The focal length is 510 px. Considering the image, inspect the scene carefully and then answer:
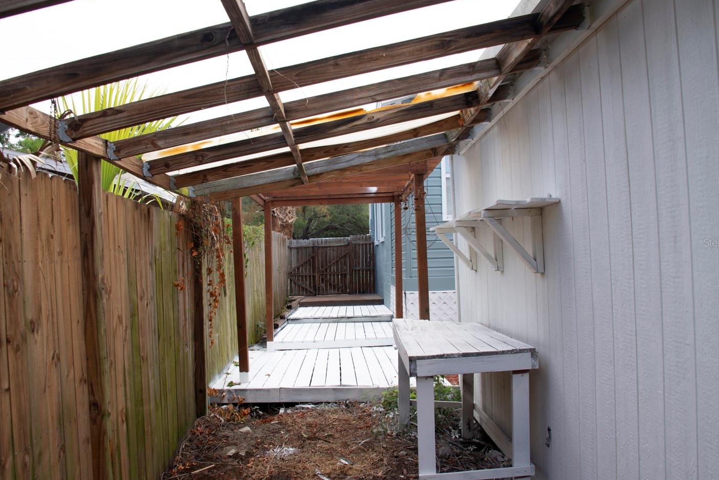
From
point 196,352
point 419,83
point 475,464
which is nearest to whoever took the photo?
point 419,83

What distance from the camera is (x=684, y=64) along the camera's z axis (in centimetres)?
146

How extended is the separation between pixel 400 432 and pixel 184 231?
2.07 metres

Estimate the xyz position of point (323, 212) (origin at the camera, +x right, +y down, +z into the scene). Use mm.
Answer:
(-1421, -1050, 19626)

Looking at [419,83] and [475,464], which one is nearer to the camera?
[419,83]

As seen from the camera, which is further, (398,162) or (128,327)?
(398,162)

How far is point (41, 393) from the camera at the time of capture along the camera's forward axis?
1.72 metres

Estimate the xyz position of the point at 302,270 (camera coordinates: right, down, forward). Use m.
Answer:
(-1.52, 0.81, 13.31)

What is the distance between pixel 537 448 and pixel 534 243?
3.49ft

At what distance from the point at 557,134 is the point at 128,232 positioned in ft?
6.96

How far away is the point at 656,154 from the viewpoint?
1593 mm

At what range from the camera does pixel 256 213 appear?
45.6 ft

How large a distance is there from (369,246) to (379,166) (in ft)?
30.6

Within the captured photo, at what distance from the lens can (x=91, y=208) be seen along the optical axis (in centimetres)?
209

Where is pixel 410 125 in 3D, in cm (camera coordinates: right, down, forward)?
(33, -73, 327)

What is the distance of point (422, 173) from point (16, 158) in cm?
356

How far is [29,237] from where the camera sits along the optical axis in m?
1.70

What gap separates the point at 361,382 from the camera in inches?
171

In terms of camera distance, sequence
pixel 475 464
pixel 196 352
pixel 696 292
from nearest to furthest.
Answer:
pixel 696 292 < pixel 475 464 < pixel 196 352

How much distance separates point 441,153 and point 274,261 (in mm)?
5616

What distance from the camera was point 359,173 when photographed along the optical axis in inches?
160

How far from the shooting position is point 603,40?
188 centimetres

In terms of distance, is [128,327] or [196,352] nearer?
[128,327]
